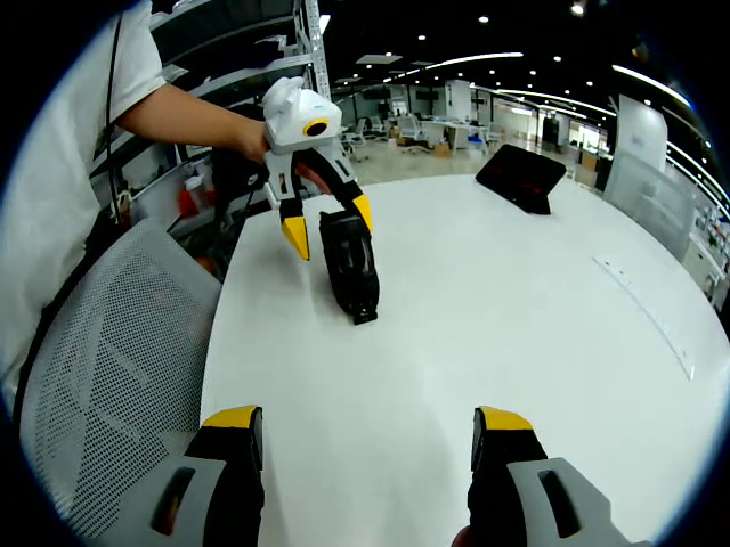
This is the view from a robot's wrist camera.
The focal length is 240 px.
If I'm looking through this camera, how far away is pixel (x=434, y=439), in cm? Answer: It's about 14.3 centimetres away.
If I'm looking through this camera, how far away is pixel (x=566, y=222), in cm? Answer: It's about 35.1 centimetres away.
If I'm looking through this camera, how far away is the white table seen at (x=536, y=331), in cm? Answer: It's about 19.5 centimetres away.
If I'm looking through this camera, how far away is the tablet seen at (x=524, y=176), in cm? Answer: It's about 40.6 centimetres away.
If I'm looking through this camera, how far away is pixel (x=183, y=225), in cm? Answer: It's about 86.3 centimetres away.
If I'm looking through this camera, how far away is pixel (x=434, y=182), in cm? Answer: It's about 52.1 centimetres away.
